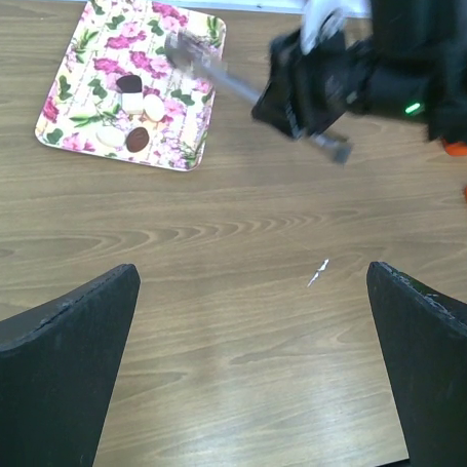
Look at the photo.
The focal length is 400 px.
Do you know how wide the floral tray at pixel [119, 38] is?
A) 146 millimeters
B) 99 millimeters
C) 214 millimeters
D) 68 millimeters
C
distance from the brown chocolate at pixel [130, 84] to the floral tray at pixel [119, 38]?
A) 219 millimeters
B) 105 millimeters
B
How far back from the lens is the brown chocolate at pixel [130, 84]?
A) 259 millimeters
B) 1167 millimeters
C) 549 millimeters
C
